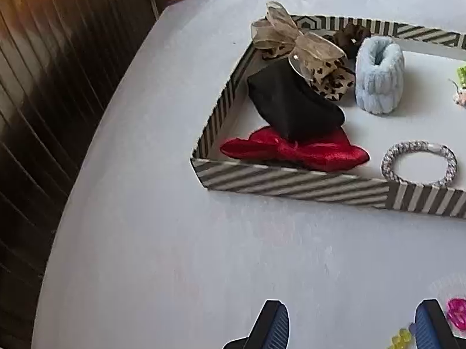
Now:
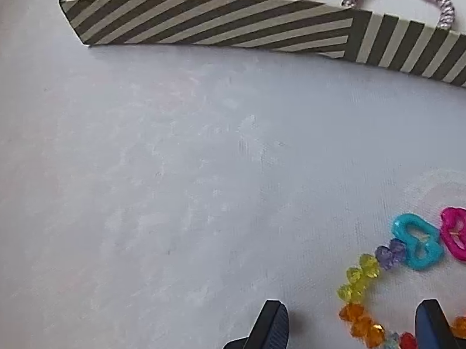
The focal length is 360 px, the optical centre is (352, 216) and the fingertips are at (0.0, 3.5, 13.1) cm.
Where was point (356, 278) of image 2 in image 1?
[397, 342]
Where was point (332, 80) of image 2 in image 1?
[379, 222]
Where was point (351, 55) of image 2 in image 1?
[389, 205]
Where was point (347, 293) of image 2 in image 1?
out of view
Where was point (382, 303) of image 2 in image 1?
out of view
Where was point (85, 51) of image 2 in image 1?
[205, 192]
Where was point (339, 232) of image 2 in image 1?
[387, 317]
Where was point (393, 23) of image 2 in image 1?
[413, 188]
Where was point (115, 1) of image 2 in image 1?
[234, 167]
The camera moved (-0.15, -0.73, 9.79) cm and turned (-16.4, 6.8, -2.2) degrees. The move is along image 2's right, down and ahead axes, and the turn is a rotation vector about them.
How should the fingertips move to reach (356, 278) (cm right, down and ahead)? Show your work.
In image 1: (397, 342)
Lens distortion: too large to triangulate
Depth ≈ 13.1 cm
Right of the camera = (x − centre x) × depth / focal length = (356 − 352) × 13.1 / 360 = 0.1 cm
Down from the camera = (y − centre y) × depth / focal length = (278 − 216) × 13.1 / 360 = 2.3 cm
Offset = (right, down, depth) − fingertips = (0.1, 2.3, 13.1) − (0.0, 3.5, 13.1) = (0.1, -1.2, 0.0) cm
Is that point where the fingertips would close? maybe
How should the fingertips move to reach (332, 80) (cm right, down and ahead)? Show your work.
In image 1: (379, 222)
Lens distortion: too large to triangulate
Depth ≈ 15.7 cm
Right of the camera ≈ -0.9 cm
Down from the camera ≈ -6.3 cm
Offset = (right, down, depth) − fingertips = (-0.9, -6.3, 15.7) − (0.0, 3.5, 13.1) = (-0.9, -9.8, 2.6) cm
Is that point where the fingertips would close? no
